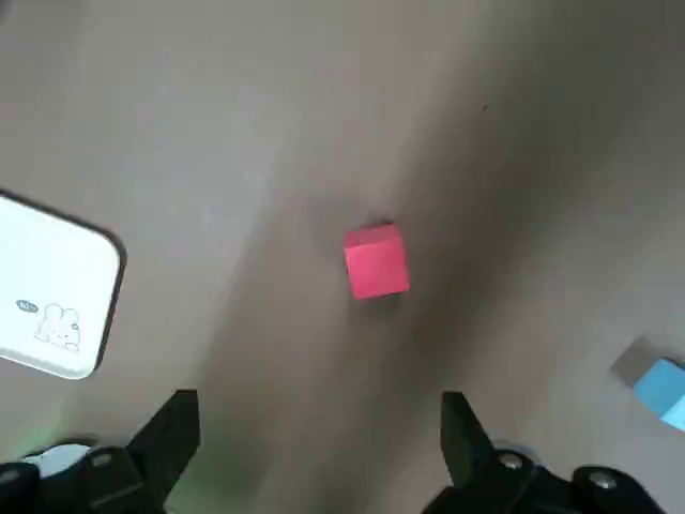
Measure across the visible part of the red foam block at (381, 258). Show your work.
Real size ≈ 6.1 cm
Endpoints: (346, 266), (404, 254)
Size in the image = √((404 − 346)² + (266 − 254)²) = 59 px
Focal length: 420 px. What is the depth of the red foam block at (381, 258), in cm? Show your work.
Distance = focal length × real size ÷ size in the image = 420 × 6.1 ÷ 59 = 43.4 cm
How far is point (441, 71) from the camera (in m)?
0.424
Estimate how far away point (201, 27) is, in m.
0.416
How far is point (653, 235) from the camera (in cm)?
47.3
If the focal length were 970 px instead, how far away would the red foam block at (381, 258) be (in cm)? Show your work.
Distance = focal length × real size ÷ size in the image = 970 × 6.1 ÷ 59 = 100.3 cm
